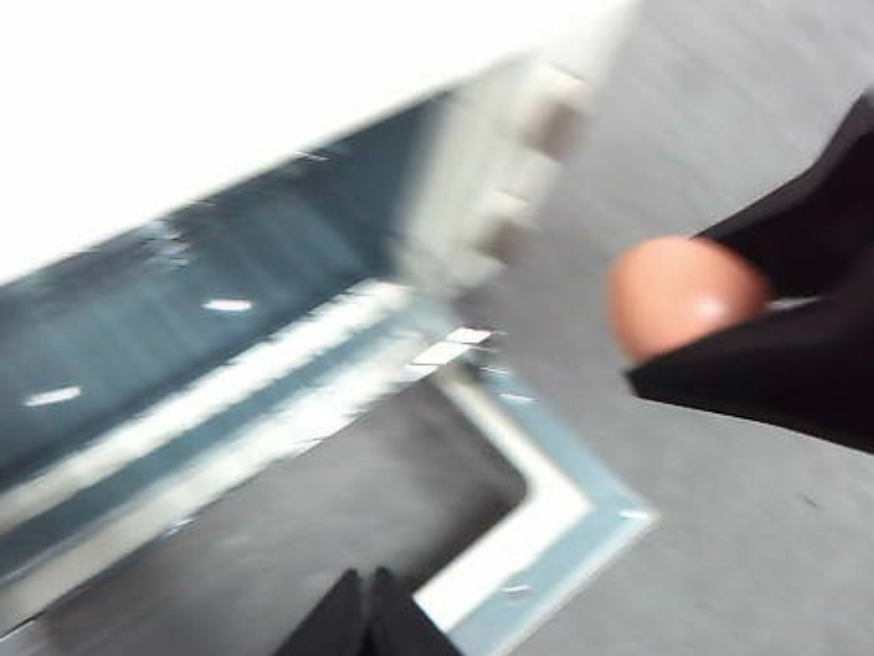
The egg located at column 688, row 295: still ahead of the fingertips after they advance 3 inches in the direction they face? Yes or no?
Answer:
yes
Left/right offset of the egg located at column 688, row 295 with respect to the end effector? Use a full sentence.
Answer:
Centering the tool tip on the egg located at column 688, row 295 calls for a sideways translation of 81 millimetres right.
